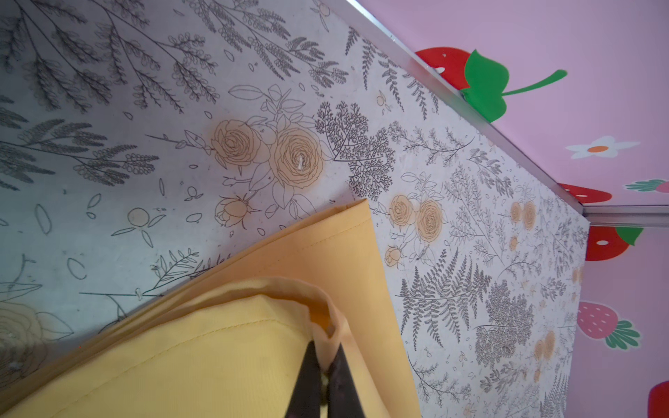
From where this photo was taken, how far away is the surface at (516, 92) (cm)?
Around 24.0 cm.

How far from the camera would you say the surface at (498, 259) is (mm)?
Around 293 mm.

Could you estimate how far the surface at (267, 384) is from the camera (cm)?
Around 15.0 cm.

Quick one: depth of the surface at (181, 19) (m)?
Around 0.127 m.

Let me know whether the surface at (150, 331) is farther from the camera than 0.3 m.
No.

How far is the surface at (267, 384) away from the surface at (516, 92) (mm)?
Around 334 mm.

